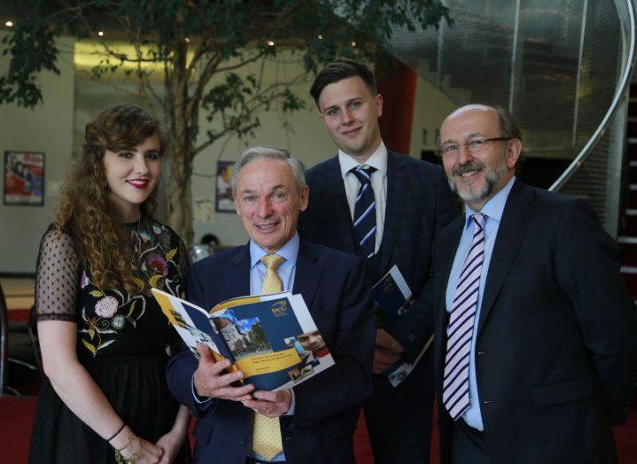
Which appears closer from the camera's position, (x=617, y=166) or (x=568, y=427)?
(x=568, y=427)

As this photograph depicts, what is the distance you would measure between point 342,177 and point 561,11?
4.56 meters

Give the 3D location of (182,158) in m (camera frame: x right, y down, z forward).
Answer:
(-1.08, -0.58, 6.44)

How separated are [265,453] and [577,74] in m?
5.29

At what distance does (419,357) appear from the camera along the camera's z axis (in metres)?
2.95

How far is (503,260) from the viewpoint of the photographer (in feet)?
7.77

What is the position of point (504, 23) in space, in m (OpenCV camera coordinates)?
(1.65, -1.85, 7.21)

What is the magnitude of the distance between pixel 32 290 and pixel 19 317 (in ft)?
10.5

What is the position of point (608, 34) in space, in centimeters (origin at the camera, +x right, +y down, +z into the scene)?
(222, -152, 623)

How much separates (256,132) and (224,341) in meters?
13.1

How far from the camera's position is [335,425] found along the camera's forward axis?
2305mm

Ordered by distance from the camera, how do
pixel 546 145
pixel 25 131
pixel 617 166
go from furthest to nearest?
pixel 25 131 > pixel 546 145 > pixel 617 166

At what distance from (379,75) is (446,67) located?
27.2 inches

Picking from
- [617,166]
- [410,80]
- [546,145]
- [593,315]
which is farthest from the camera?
[410,80]

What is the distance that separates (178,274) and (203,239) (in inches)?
482

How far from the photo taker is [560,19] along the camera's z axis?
6.85 metres

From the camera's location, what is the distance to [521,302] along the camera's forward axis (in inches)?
91.0

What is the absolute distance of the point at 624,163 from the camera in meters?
5.95

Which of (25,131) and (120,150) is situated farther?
(25,131)

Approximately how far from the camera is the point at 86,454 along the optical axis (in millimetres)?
2350

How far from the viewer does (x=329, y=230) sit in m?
3.01

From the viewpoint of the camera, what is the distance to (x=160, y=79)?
14.2m

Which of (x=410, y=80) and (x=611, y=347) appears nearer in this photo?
(x=611, y=347)
